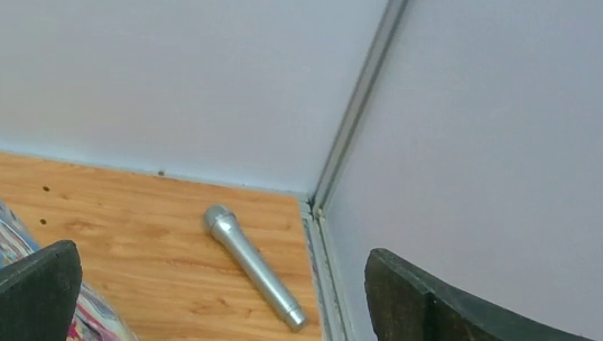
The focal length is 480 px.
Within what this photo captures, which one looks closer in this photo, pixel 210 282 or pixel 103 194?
pixel 210 282

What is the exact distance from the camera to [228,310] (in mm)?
646

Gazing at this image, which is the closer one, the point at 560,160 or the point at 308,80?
the point at 560,160

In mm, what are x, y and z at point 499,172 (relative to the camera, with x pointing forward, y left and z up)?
(497, -190, -2)

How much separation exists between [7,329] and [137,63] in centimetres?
70.8

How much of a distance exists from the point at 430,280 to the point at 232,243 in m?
0.622

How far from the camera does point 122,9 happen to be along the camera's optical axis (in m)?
0.694

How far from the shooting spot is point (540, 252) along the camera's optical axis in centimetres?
43.2

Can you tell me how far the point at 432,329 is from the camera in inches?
3.82

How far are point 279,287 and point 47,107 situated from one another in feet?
1.586

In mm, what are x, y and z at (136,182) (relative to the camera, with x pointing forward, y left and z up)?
(804, 286, -20)

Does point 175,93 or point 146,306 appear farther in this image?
point 175,93

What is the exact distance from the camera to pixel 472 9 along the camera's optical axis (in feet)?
1.918

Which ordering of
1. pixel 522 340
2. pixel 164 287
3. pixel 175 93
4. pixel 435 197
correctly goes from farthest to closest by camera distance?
1. pixel 175 93
2. pixel 164 287
3. pixel 435 197
4. pixel 522 340

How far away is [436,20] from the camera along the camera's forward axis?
25.78 inches

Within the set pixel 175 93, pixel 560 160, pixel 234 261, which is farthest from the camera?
pixel 175 93

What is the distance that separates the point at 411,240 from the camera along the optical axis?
0.627m

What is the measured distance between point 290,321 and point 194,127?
37.2cm

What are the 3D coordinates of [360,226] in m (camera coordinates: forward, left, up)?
(0.776, -0.090, -0.088)

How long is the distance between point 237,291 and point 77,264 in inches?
21.96

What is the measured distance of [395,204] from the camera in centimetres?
67.9

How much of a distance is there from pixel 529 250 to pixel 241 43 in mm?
503

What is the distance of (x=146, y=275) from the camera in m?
0.650
